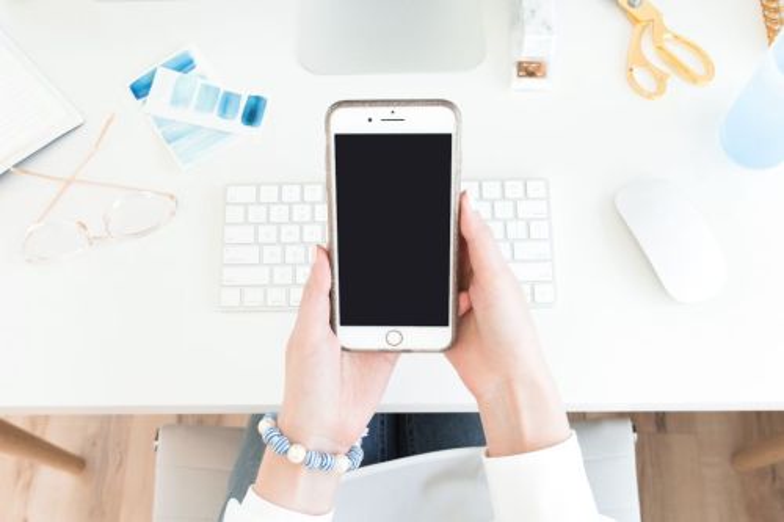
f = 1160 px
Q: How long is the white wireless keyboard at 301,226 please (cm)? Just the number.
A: 26.1
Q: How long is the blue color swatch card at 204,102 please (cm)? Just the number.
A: 9.6
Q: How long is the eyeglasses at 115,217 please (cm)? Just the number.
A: 12.4
